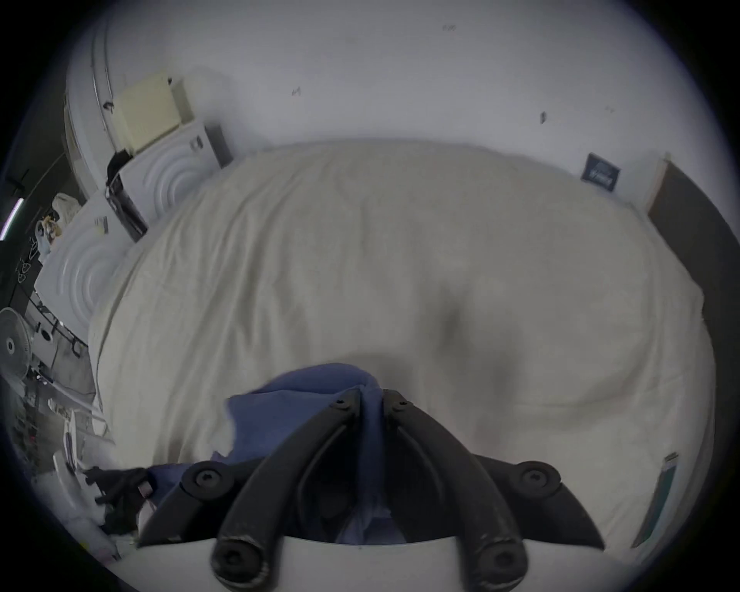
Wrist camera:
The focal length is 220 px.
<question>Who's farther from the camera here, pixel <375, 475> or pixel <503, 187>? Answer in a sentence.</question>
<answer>Comparing pixel <503, 187> and pixel <375, 475>, the more distant object is pixel <503, 187>.</answer>
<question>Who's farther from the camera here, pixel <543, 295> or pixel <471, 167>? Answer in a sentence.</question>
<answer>Comparing pixel <471, 167> and pixel <543, 295>, the more distant object is pixel <471, 167>.</answer>
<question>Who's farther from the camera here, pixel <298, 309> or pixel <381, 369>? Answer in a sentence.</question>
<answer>Comparing pixel <381, 369> and pixel <298, 309>, the more distant object is pixel <298, 309>.</answer>
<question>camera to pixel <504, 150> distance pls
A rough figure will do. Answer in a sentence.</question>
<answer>Pixel <504, 150> is at a depth of 0.58 metres.</answer>
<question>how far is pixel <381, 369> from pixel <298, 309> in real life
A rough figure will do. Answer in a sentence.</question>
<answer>In the real scene, pixel <298, 309> and pixel <381, 369> are separated by 0.12 metres, point to point.</answer>
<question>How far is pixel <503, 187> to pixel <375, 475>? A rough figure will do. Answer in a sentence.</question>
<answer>The segment joining pixel <503, 187> and pixel <375, 475> has a length of 0.51 metres.</answer>
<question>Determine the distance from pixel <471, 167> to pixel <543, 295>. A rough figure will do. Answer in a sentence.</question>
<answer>Pixel <543, 295> lies at a distance from pixel <471, 167> of about 0.38 metres.</answer>
